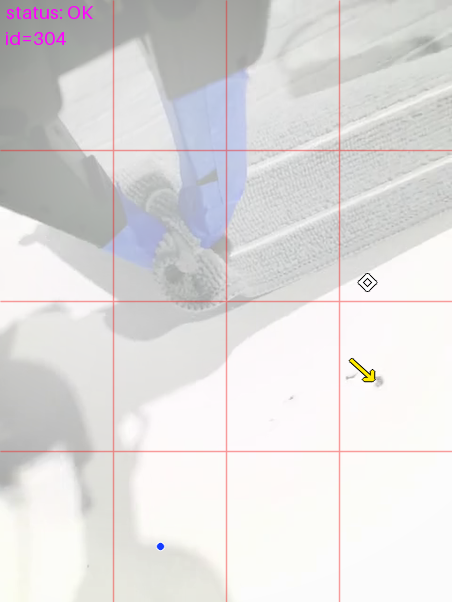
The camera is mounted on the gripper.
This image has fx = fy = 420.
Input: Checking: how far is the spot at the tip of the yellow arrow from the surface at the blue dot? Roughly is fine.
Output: 8cm
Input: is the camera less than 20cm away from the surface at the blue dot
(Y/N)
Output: Y
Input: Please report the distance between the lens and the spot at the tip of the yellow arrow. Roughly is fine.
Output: 13cm
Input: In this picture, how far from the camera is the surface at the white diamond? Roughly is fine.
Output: 14cm
